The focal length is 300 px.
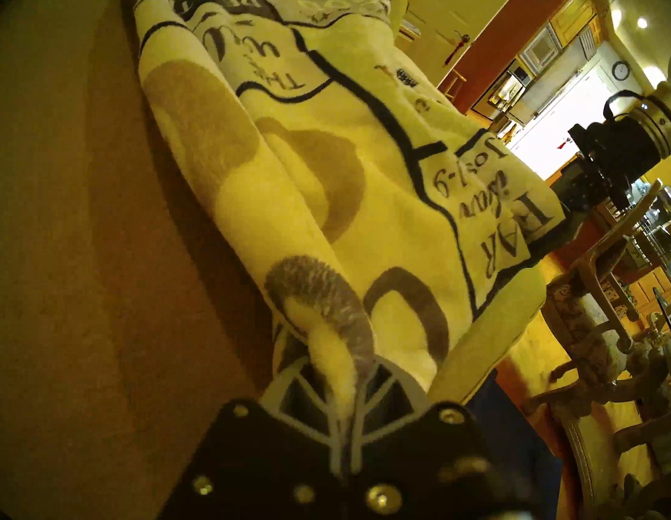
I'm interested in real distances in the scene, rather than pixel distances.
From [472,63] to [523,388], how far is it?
3.167 metres

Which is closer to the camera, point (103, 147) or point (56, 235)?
point (56, 235)

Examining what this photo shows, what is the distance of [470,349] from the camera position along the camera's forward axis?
330 mm

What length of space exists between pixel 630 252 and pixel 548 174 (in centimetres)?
250.8

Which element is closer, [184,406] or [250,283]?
[184,406]

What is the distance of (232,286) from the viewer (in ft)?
0.584

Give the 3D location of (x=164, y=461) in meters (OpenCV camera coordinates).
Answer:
(-0.074, 0.085, 0.112)

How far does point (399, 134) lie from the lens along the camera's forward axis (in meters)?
0.257

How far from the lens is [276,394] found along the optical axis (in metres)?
0.087

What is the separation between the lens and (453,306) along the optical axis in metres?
0.247

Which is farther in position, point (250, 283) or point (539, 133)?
point (539, 133)

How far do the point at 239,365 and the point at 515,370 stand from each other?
5.703 ft

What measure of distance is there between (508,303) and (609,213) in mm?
3411

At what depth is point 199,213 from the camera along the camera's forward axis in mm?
195

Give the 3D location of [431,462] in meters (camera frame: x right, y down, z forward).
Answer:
(0.021, 0.044, 0.059)

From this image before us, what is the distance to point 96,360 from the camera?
0.385ft

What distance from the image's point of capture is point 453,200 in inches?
11.00

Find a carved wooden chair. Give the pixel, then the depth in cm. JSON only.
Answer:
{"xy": [594, 318], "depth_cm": 108.1}
